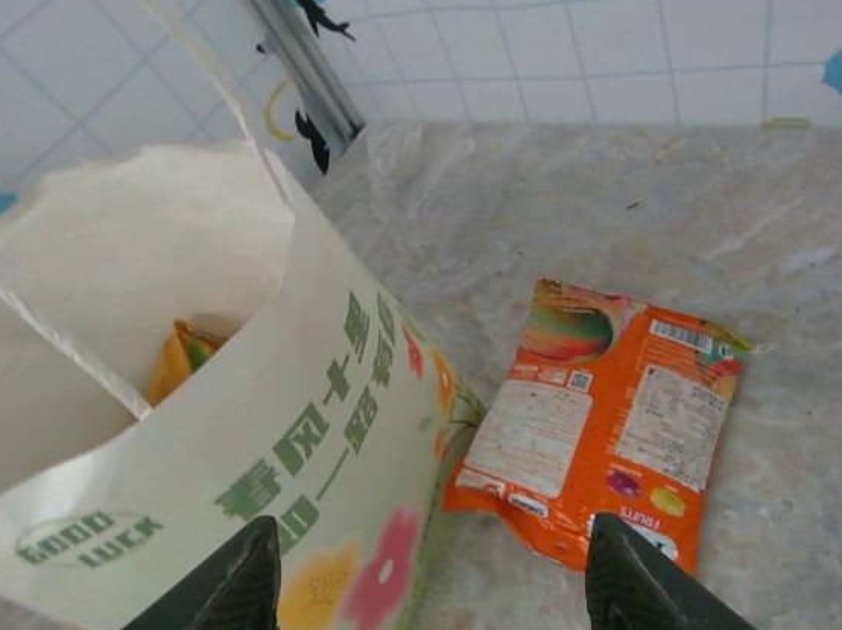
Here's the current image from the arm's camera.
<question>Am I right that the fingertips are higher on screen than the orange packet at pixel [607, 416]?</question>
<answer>No.</answer>
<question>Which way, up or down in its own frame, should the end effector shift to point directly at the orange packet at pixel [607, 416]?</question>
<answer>In the gripper frame, pointing straight at the orange packet at pixel [607, 416] requires the gripper to move down.</answer>
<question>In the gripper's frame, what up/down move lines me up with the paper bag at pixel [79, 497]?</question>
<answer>The TCP, moving up or down in the gripper's own frame to center on the paper bag at pixel [79, 497], needs to go 1.3 in down.</answer>
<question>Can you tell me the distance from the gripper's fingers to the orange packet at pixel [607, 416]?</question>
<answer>The fingertips are 9.9 in from the orange packet at pixel [607, 416].</answer>
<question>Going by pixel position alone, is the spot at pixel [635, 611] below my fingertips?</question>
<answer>Yes.</answer>
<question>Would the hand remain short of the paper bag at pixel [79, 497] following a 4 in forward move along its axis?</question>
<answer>No.</answer>
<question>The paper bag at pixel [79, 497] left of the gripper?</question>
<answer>Yes.</answer>
